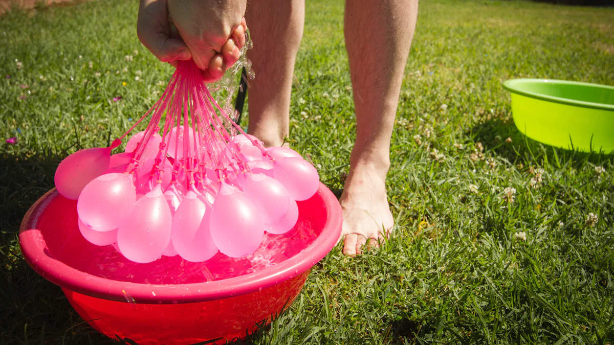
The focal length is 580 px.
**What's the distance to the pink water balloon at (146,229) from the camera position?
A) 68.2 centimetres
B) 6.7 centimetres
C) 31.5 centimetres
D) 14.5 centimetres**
A) 68.2 centimetres

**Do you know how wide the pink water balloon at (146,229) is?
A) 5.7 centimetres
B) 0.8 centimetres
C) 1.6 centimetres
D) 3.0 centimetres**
A) 5.7 centimetres

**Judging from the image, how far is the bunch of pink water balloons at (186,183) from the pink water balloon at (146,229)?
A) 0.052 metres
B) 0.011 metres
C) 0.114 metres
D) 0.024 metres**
C) 0.114 metres

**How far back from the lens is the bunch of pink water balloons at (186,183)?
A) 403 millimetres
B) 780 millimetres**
B) 780 millimetres

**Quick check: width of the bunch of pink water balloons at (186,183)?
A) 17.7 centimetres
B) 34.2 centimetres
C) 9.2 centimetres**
B) 34.2 centimetres

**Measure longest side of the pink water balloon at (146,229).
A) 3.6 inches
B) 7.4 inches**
A) 3.6 inches

